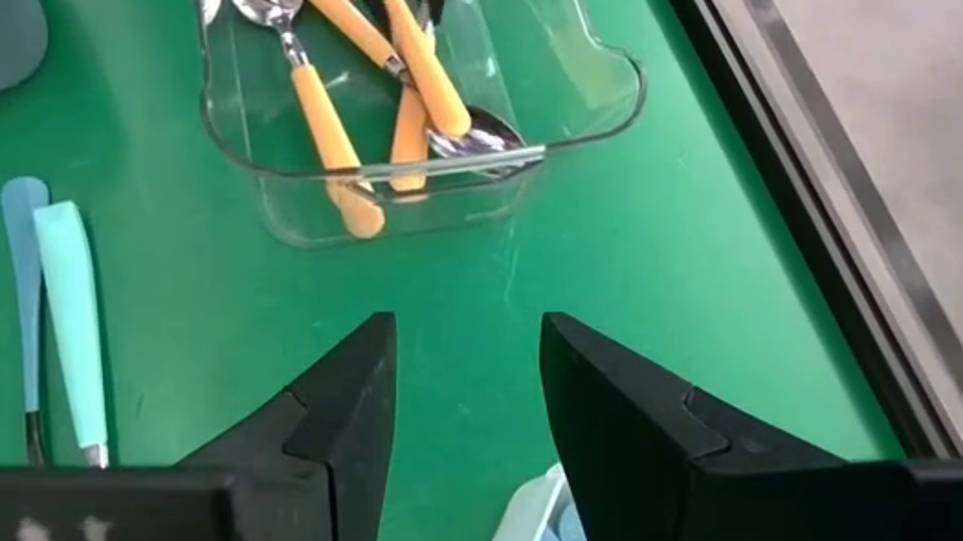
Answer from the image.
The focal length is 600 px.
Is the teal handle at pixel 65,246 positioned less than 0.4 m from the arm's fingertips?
yes
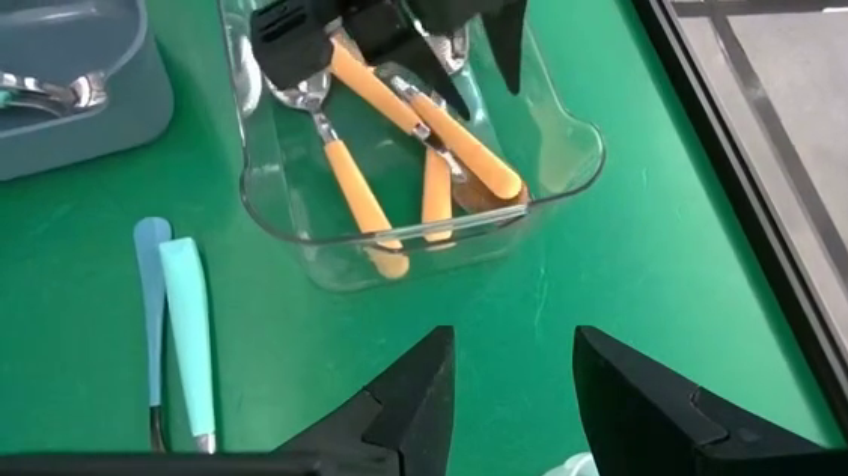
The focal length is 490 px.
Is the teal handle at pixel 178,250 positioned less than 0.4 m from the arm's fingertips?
yes
